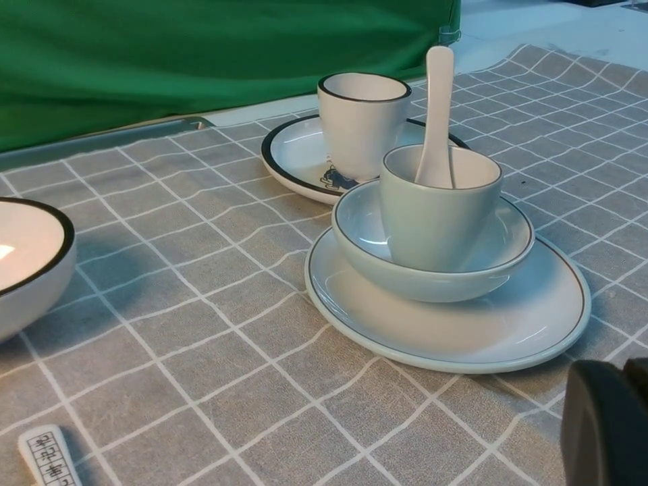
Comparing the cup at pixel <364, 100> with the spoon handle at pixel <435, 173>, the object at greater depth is the cup.
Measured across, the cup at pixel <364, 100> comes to 66 mm.
